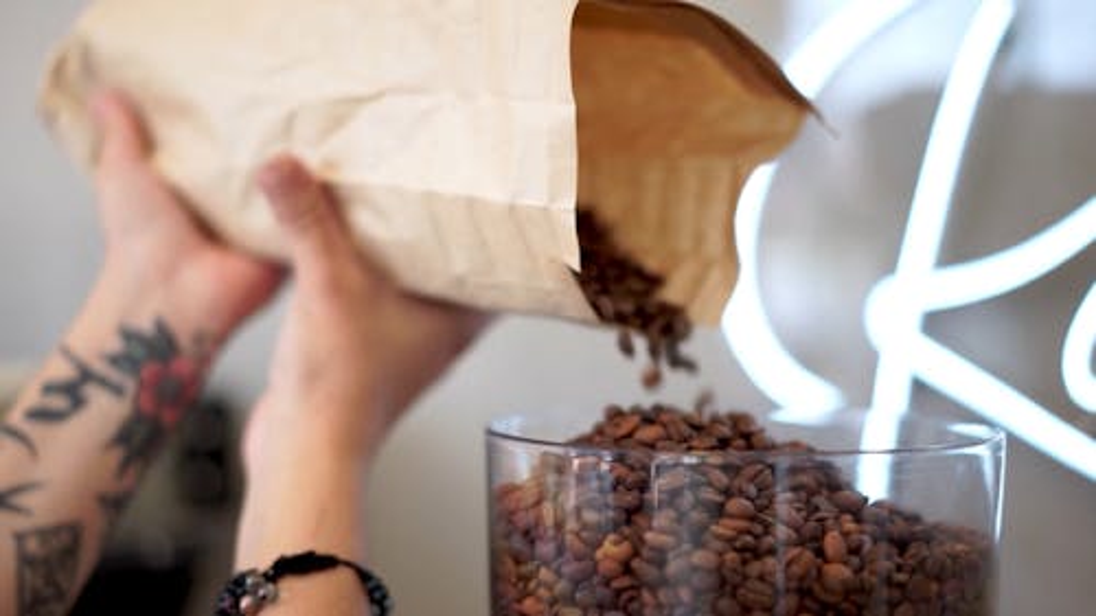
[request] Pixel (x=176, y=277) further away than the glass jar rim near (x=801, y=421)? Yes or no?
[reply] yes
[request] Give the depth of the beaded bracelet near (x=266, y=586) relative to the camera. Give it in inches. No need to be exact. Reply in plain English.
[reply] Looking through the camera, the beaded bracelet near (x=266, y=586) is about 29 in away.
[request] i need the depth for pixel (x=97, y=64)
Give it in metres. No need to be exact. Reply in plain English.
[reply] The distance from the camera to pixel (x=97, y=64) is 0.86 m.
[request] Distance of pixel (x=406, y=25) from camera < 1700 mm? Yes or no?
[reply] yes
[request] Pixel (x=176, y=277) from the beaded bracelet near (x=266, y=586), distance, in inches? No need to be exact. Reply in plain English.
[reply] The segment joining pixel (x=176, y=277) and the beaded bracelet near (x=266, y=586) has a length of 8 in.
